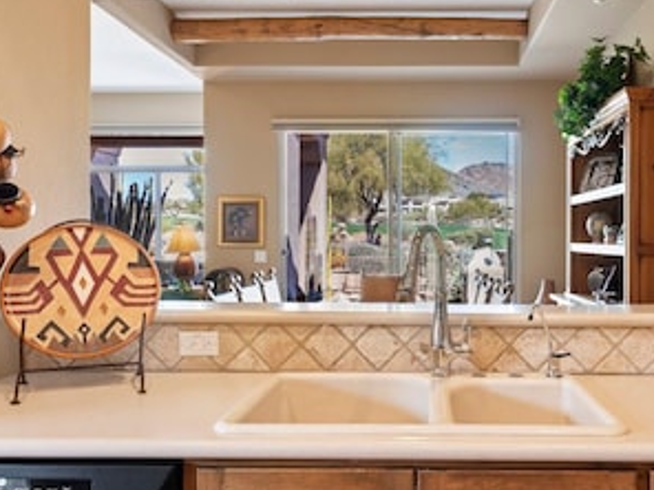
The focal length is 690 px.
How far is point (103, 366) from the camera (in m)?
1.790
